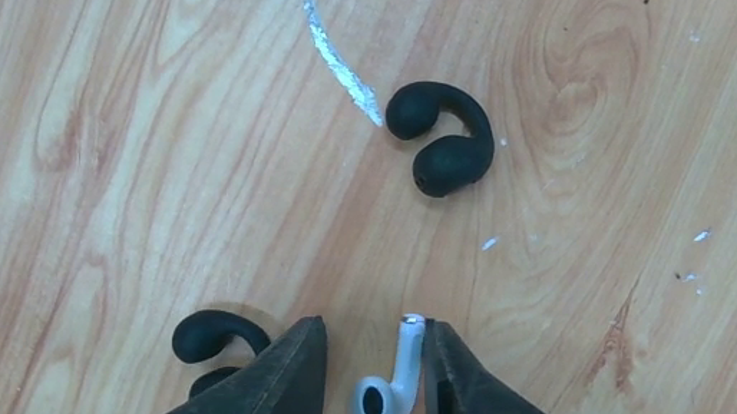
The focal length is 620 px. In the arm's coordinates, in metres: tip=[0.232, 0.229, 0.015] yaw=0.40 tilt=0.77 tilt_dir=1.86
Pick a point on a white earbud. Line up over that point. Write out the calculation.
White earbud: pixel (382, 400)
Where the gripper would land: (369, 334)
Gap right in the picture ≈ 0.003 m
Gap up in the picture ≈ -0.015 m
Picture right, in the arm's axes = (cos(yaw), sin(yaw)) = (cos(0.40), sin(0.40)) = (0.921, 0.389)
Picture up, in the arm's axes = (-sin(yaw), cos(yaw)) = (-0.389, 0.921)
Move = gap right × picture right + gap up × picture up = 0.003 × (0.921, 0.389) + (-0.015) × (-0.389, 0.921) = (0.009, -0.013) m
Goal = tip + move = (0.232, 0.229) + (0.009, -0.013) = (0.241, 0.216) m
Distance to move = √(0.009² + (-0.013)²) = 0.016 m
Lined up before moving (within 0.02 m)? 0.016 < 0.02, so yes
